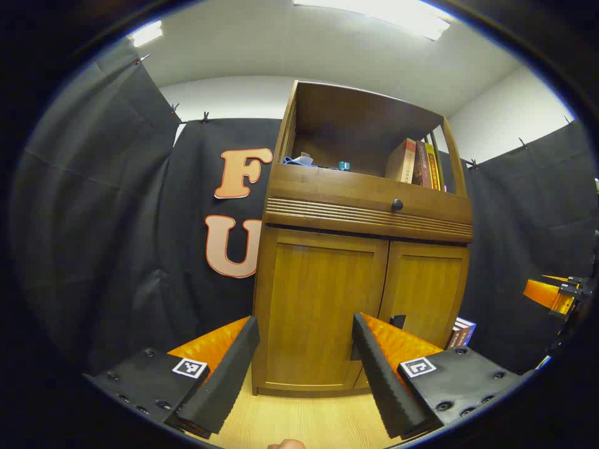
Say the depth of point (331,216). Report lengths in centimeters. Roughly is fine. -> roughly 41cm
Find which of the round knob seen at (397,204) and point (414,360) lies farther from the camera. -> the round knob seen at (397,204)
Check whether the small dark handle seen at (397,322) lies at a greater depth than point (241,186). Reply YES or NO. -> NO
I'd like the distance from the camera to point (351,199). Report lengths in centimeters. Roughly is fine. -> roughly 42cm
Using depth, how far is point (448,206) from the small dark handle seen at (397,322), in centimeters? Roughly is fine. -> roughly 36cm
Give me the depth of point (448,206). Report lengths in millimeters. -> roughly 422mm
